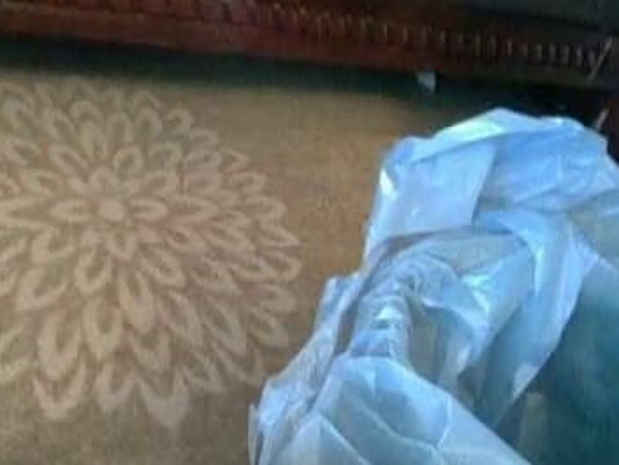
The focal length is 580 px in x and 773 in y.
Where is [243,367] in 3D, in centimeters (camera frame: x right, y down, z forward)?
(-6.5, 9.8, 54.9)

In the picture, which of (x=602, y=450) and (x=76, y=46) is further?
(x=76, y=46)

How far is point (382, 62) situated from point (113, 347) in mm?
574

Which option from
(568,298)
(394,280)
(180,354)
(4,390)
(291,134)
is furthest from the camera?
(291,134)

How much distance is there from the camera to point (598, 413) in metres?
0.314

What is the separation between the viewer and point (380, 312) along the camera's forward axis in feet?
0.753

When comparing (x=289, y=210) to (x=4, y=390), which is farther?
(x=289, y=210)

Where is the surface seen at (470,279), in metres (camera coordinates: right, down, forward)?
(0.067, 0.015, 0.256)

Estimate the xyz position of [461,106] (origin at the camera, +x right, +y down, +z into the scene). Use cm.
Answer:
(28.4, -17.7, 116.8)

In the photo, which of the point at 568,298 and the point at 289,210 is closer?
the point at 568,298

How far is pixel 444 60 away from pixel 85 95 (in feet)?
1.875

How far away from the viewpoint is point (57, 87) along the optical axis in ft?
2.387

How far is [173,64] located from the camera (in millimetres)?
874

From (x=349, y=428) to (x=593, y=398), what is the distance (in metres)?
0.180

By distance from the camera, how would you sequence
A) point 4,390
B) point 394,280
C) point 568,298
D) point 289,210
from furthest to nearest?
point 289,210, point 4,390, point 568,298, point 394,280

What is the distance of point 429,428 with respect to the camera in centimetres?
18.7

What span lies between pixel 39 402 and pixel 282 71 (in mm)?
652

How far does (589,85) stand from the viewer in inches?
48.75

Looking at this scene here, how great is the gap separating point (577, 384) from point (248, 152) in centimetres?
54.8

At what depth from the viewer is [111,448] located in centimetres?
44.0

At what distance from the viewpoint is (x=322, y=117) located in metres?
0.935

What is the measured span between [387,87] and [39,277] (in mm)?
733

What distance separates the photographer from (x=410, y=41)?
0.933 m
